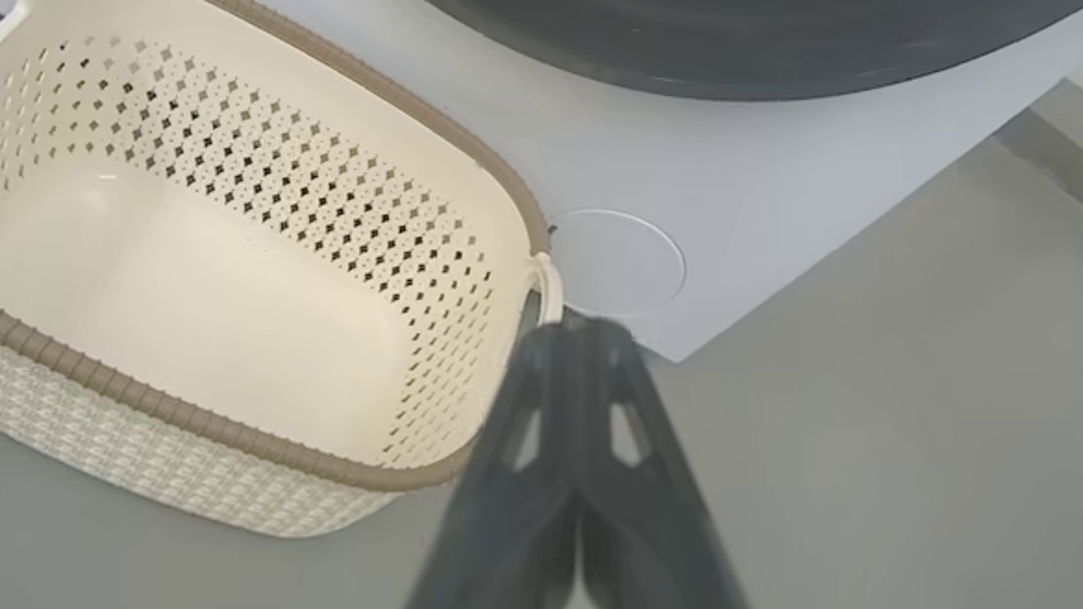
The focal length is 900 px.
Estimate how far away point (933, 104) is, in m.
0.480
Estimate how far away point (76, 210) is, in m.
0.494
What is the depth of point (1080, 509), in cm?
89.7
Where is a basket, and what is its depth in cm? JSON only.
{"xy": [202, 245], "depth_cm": 52.7}
